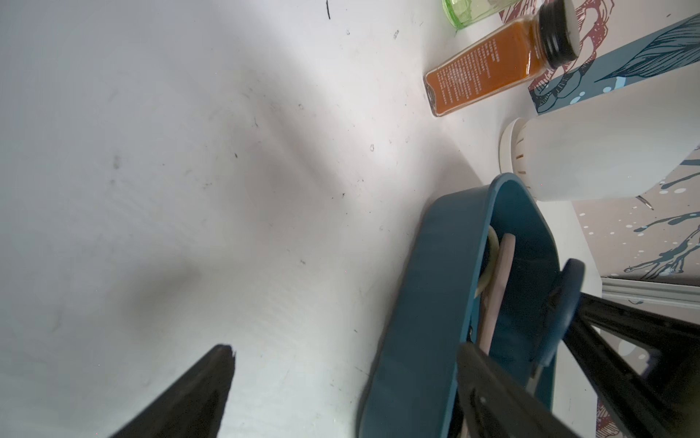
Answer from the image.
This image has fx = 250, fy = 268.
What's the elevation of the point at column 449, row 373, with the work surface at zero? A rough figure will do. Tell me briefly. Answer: Its height is 6 centimetres.
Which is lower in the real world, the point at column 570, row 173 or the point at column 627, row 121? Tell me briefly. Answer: It's the point at column 570, row 173.
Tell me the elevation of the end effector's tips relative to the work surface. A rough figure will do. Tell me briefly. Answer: The tips are 6 centimetres up.
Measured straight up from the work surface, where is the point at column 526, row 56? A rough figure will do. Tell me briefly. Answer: Its height is 8 centimetres.
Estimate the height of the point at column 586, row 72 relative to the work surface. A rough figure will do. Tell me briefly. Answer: Its height is 6 centimetres.
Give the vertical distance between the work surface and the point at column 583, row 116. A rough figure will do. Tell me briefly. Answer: Its height is 9 centimetres.
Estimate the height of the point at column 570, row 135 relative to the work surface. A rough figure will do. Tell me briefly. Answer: Its height is 8 centimetres.
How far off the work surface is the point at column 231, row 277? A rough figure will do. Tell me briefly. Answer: Its height is 0 centimetres.
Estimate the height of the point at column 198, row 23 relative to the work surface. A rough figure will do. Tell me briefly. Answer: It's 0 centimetres up.
